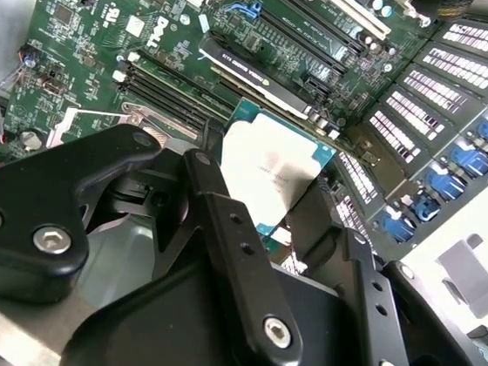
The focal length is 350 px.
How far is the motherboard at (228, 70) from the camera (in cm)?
30.6
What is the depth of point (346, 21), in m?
0.272
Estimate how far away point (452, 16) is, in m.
0.211
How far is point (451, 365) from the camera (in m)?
0.086
